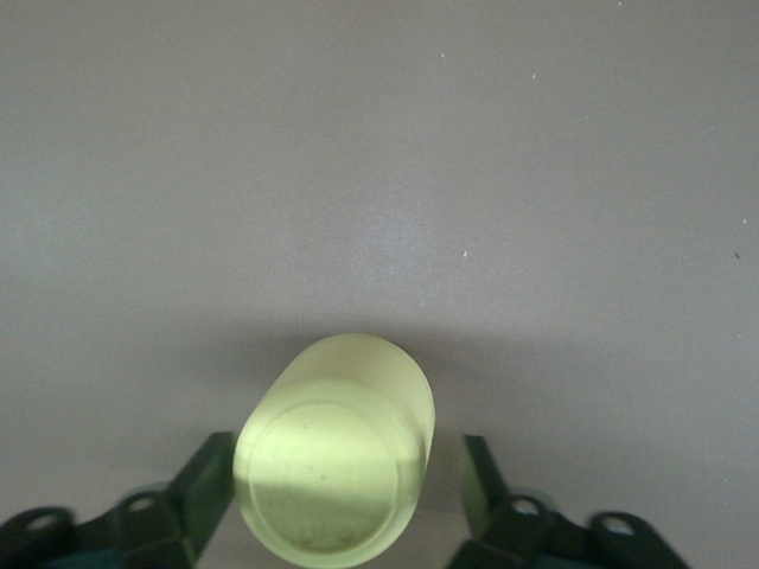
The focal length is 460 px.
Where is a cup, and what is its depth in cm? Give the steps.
Position in the image: (336, 441)
Opposite edges: (247, 421), (422, 479)
Apparent span = sqrt((422 - 247)^2 + (479 - 421)^2) = 184 px
Real span ≈ 5.5 cm
Distance = focal length * real span / apparent span = 460 * 5.5 / 184 = 13.8 cm
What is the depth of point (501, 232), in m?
0.21
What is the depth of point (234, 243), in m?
0.22
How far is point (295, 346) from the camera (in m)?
0.21
